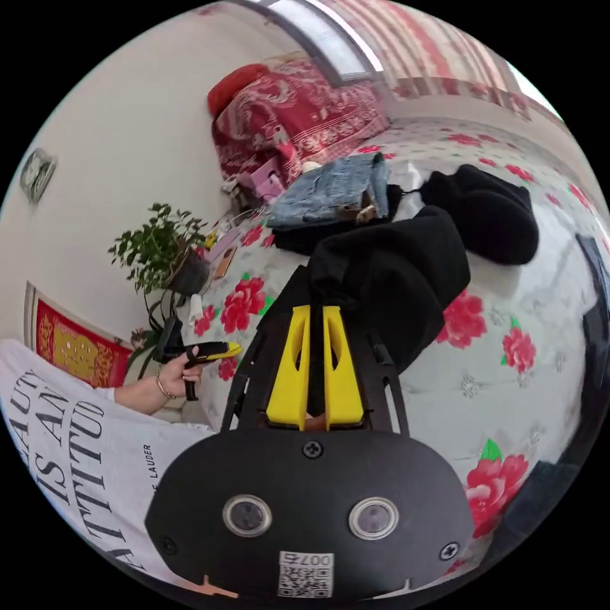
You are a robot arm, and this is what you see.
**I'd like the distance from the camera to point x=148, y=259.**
66.2 cm or so.

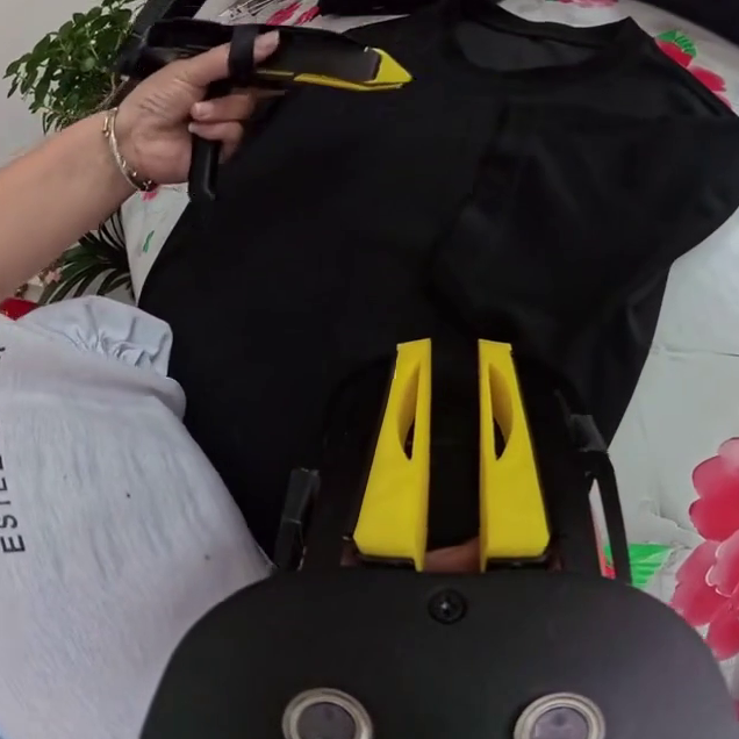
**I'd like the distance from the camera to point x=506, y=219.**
22.3 cm or so.

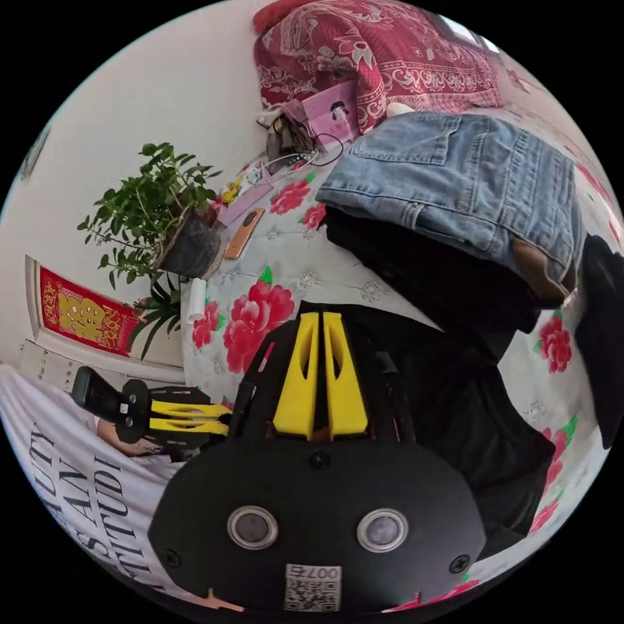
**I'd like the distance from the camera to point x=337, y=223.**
31.3 cm or so.

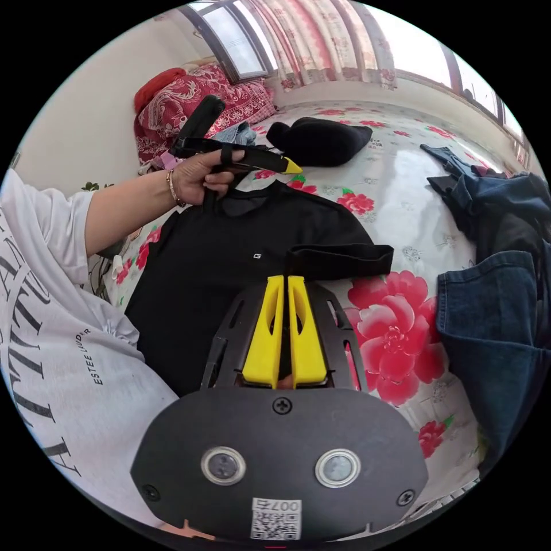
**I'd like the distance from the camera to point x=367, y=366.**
22.4 cm or so.

